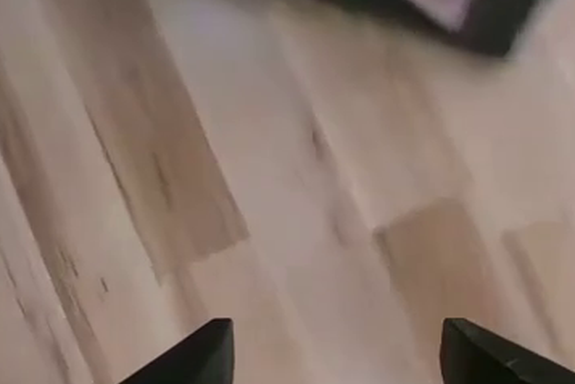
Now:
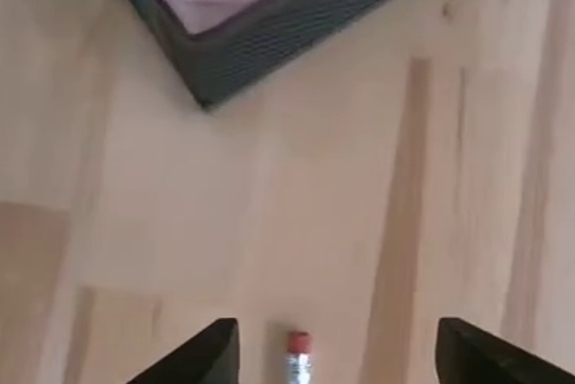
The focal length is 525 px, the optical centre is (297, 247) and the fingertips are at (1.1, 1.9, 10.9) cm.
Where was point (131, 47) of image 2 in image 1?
[422, 57]
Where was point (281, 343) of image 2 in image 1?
out of view
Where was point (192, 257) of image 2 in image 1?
[565, 164]
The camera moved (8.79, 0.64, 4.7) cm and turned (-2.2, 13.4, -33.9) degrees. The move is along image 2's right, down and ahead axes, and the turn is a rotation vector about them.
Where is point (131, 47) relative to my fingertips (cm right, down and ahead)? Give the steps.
Same point in image 1: (422, 57)
Lens distortion: small
Without the rotation = (422, 57) rotated by (2.2, -13.4, 33.9) degrees = (391, 109)
Disparity in x = 391 − 131 = 260 px
Pixels from centre = 391 − 297 = 94 px
Depth = (focal length × move right − pixels from centre × move ahead) / disparity = (525 × 8.79 − 94 × 4.7) / 260 = (4614.75 − 441.8) / 260 = 4172.95 / 260 = 16.0 cm
Right of the camera = (x − centre x) × depth / focal length = (131 − 297) × 16.0 / 525 = -5.1 cm
Down from the camera = (y − centre y) × depth / focal length = (47 − 247) × 16.0 / 525 = -6.1 cm
From the fingertips = (right, down, depth) − fingertips = (-5.1, -6.1, 16.0) − (1.1, 1.9, 10.9) = (-6.2, -8.0, 5.1) cm
Would closing now pinch that exact spot? no
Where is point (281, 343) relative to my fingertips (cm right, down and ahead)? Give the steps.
Same point in image 1: out of view, so can't triangulate
Depth by eye ≈ 16.4 cm
Right of the camera = (x − centre x) × depth / focal length = (281 − 297) × 16.4 / 525 = -0.5 cm
Down from the camera = (y − centre y) × depth / focal length = (343 − 247) × 16.4 / 525 = 3.0 cm
From the fingertips = (right, down, depth) − fingertips = (-0.5, 3.0, 16.4) − (1.1, 1.9, 10.9) = (-1.6, 1.1, 5.5) cm
Would closing now pinch that exact spot? no
